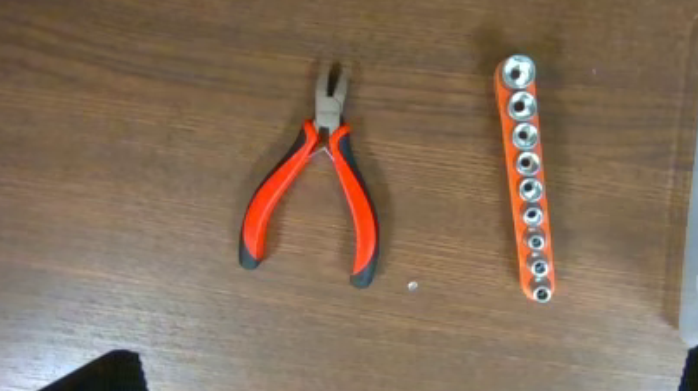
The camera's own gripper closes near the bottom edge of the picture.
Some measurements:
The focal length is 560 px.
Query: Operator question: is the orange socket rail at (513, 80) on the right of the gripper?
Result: yes
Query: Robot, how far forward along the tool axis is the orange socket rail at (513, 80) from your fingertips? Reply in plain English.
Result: Looking down the gripper's axis, the fingertips are behind the orange socket rail at (513, 80) by 18.8 cm.
